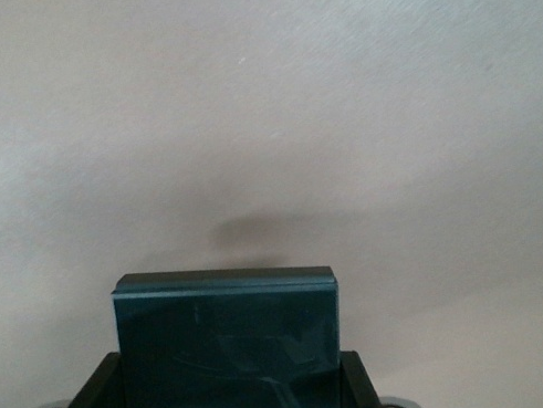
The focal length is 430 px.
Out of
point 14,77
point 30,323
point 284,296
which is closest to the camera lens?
point 284,296

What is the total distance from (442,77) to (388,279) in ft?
0.295

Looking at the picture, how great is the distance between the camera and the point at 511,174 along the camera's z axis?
0.614ft

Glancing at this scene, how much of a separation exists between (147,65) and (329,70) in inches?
2.92

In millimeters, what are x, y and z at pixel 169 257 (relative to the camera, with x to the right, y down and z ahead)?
(-46, 24, 192)

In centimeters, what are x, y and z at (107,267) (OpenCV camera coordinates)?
(-7.4, 2.9, 19.2)

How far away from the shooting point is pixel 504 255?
19.5 cm

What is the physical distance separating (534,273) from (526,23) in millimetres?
109

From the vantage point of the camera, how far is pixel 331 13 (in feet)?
0.561

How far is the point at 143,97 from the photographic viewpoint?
176 millimetres

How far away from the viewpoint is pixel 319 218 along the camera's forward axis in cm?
18.9

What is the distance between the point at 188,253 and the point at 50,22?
0.111 metres

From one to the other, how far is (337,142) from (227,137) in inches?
1.84

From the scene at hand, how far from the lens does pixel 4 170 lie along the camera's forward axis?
181mm

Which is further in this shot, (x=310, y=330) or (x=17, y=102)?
(x=17, y=102)

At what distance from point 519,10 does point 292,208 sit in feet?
0.396

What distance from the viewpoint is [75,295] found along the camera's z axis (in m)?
0.195

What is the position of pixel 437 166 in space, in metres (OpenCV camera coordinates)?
(0.071, -0.016, 0.186)

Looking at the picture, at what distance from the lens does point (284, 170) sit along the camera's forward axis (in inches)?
7.26

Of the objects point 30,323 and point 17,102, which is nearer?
point 17,102

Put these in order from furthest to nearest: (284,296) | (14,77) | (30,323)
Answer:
(30,323) → (14,77) → (284,296)

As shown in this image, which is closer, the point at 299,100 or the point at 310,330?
the point at 310,330

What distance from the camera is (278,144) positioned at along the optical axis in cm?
18.2
